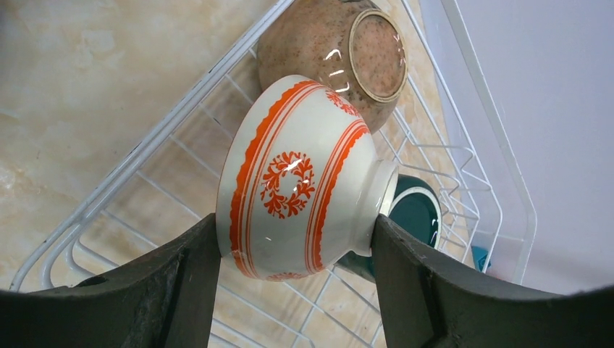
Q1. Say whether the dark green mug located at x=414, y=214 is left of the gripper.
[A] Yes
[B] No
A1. B

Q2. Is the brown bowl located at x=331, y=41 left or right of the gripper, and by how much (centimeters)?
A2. 2.0 centimeters right

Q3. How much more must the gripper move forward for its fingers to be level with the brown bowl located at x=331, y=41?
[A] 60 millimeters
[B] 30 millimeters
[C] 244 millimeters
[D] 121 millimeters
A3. D

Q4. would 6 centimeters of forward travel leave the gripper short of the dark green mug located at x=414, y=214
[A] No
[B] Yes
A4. A

